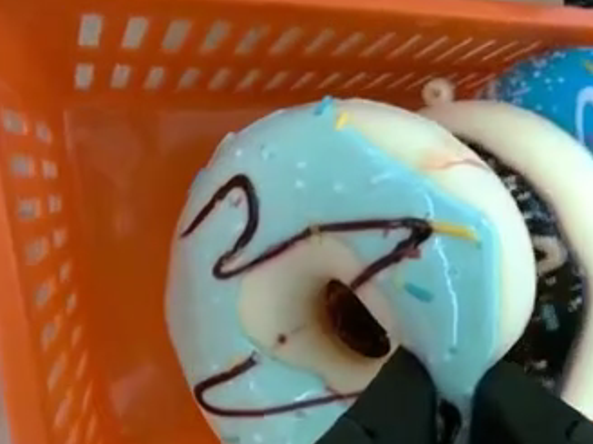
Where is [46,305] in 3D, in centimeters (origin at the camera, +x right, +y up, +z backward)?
(-4.2, -1.4, -10.5)

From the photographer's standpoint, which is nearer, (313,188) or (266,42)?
(313,188)

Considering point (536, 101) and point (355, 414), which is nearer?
point (355, 414)

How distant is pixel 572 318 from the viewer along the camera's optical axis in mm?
100

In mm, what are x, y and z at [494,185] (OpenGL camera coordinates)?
(32, 6, -90)

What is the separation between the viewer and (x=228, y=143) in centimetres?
10.9

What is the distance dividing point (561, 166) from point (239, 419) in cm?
7.6

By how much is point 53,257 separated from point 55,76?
3.8cm

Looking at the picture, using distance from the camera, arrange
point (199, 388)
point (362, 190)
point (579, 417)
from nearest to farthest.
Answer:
point (579, 417) → point (362, 190) → point (199, 388)

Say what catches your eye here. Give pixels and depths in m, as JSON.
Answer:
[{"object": "orange basket", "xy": [37, 201], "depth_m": 0.110}, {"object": "white donut", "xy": [579, 291], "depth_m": 0.099}, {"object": "mint-iced donut", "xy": [290, 273], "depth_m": 0.103}]

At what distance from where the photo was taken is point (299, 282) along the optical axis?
0.341 ft

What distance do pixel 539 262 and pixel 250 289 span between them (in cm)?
5.2

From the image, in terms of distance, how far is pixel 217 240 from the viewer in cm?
10.8

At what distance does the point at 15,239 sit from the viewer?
0.093 m

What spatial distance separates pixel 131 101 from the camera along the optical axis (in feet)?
0.479

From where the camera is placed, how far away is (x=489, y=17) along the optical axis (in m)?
0.116

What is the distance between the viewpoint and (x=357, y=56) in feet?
0.438

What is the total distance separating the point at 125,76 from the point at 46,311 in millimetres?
54
